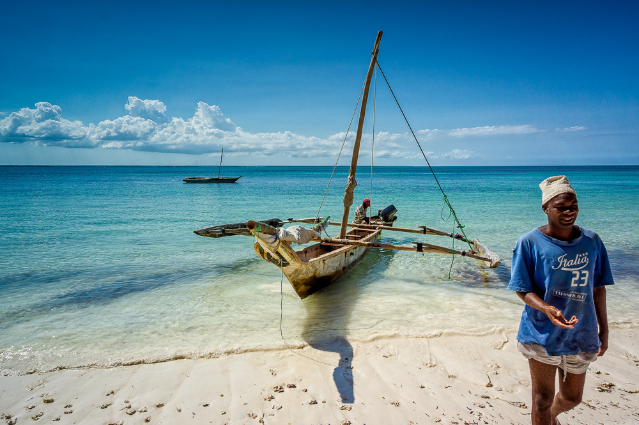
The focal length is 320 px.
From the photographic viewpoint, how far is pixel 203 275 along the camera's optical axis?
789cm

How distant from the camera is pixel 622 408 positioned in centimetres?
288

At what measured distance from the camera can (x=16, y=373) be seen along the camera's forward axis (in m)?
3.92

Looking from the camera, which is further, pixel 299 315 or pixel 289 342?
pixel 299 315

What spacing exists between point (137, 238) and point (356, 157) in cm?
943

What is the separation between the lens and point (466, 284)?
712 centimetres

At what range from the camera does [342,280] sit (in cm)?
724

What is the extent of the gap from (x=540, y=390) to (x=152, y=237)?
12773 millimetres

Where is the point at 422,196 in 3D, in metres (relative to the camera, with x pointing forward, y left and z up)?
(30.52, -9.79, 1.52)

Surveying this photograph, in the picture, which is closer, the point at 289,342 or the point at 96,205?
the point at 289,342

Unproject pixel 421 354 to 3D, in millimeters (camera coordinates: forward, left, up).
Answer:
(4012, -1271, -1769)

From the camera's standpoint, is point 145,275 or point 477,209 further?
point 477,209

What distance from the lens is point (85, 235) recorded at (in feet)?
40.8

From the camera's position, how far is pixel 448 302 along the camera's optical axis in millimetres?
5949

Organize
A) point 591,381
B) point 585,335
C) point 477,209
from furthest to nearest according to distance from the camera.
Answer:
point 477,209 > point 591,381 > point 585,335

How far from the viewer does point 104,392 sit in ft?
11.3

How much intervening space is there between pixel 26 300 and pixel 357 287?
6.58m

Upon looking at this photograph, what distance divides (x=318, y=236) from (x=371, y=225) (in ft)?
15.1

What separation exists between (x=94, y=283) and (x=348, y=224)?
642cm

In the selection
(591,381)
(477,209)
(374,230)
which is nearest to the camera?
(591,381)

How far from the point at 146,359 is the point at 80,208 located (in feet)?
68.1

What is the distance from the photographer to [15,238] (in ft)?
38.4

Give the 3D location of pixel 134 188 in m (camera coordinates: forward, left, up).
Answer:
(37.72, 21.69, 2.77)
